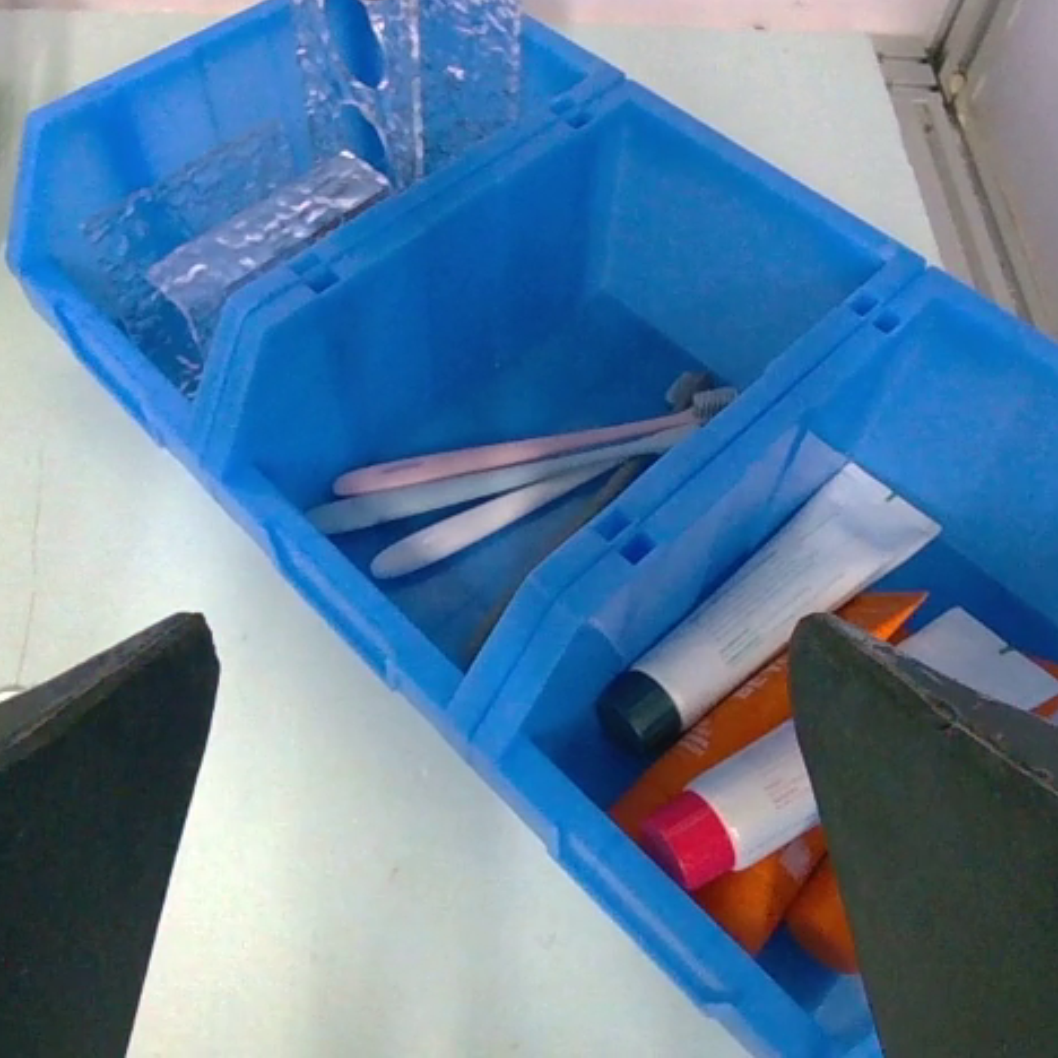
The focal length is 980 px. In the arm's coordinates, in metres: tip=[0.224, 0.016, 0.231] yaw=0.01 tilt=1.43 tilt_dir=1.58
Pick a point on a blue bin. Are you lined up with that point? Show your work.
Blue bin: pixel (609, 256)
Going straight down, the gripper lands at: (507, 902)
Error right in the image ≈ 0.050 m
Error up in the image ≈ 0.292 m
Image right, in the arm's axes = (cos(yaw), sin(yaw)) = (cos(0.01), sin(0.01)) = (1.000, 0.010)
Image up, in the arm's axes = (-sin(yaw), cos(yaw)) = (-0.010, 1.000)
Move = error right · image right + error up · image up = 0.050 · (1.000, 0.010) + 0.292 · (-0.010, 1.000) = (0.047, 0.292) m
Goal = tip + move = (0.224, 0.016) + (0.047, 0.292) = (0.271, 0.308) m
Length of the move = √(0.047² + 0.292²) = 0.296 m
Lined up (within 0.02 m)? 0.296 ≥ 0.02, so no
